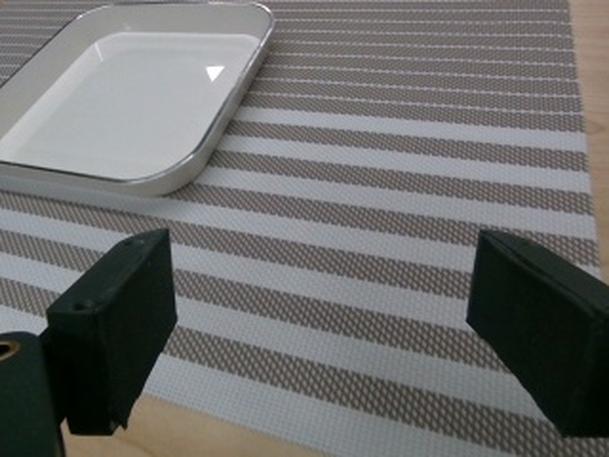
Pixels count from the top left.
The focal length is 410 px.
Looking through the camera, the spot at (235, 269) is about 0.17 m away.
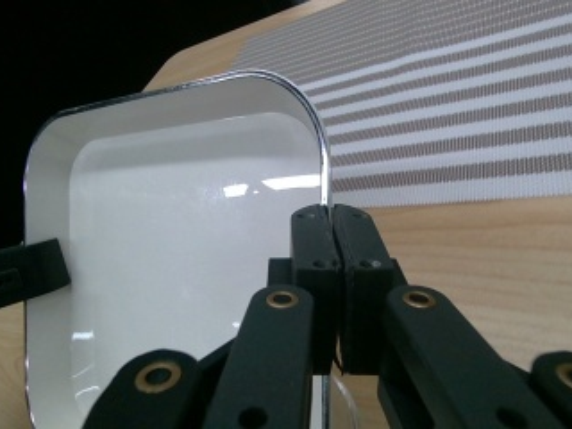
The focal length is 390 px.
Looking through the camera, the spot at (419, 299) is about 0.07 m away.
